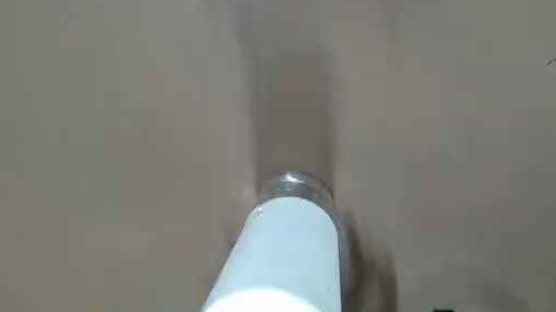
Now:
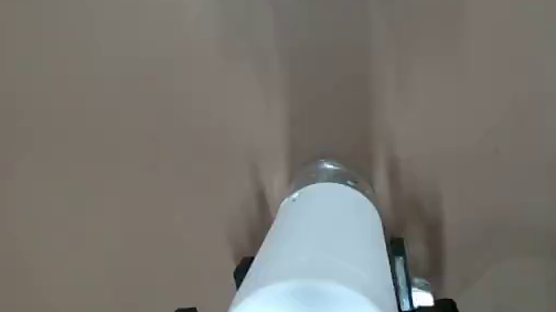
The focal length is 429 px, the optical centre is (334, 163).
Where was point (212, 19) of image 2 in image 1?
[180, 48]
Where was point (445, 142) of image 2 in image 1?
[396, 155]
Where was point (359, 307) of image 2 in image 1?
[305, 310]
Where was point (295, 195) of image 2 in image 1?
[259, 209]
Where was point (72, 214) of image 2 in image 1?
[52, 230]
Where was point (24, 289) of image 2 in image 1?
[7, 303]
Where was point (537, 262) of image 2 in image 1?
[481, 259]
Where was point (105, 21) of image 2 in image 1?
[79, 51]
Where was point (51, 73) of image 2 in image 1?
[28, 100]
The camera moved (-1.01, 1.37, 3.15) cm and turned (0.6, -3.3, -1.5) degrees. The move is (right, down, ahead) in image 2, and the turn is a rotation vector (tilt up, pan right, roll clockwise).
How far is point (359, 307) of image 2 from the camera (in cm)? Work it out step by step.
Match in image 1: (305, 310)
Lens distortion: small
With the camera's turn undone = (305, 310) rotated by (-0.6, 3.3, 1.5) degrees = (326, 314)
Shift in x = 326 - 359 = -33 px
Pixels from centre = 326 - 334 = -8 px
Depth = (focal length * move right - pixels from centre * move ahead) / shift = (429 * (-1.01) - (-8) * 3.15) / (-33) = (-433.29 - (-25.2)) / (-33) = -408.09 / (-33) = 12.4 cm
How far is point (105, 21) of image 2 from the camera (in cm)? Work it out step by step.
Match in image 1: (79, 51)
Lens distortion: small
With the camera's turn undone = (79, 51) rotated by (-0.6, 3.3, 1.5) degrees = (115, 53)
Shift in y = 53 - 21 = 32 px
Pixels from centre = 53 - 163 = -110 px
Depth = (focal length * move down - pixels from centre * move ahead) / shift = (429 * 1.37 - (-110) * 3.15) / 32 = (587.73 - (-346.5)) / 32 = 934.23 / 32 = 29.2 cm
